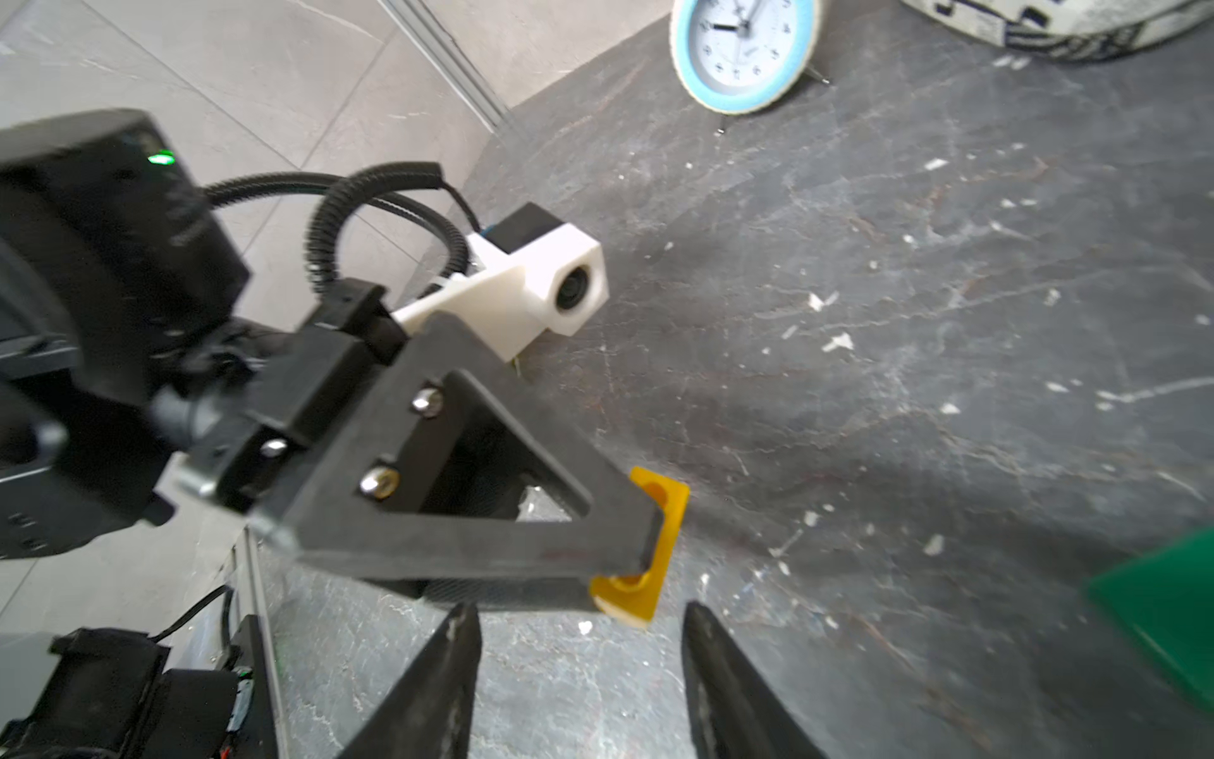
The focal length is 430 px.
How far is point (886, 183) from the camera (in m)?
0.20
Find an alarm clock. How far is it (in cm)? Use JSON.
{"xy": [740, 43], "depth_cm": 24.9}
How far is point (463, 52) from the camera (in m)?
0.68
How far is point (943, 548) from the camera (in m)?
0.14
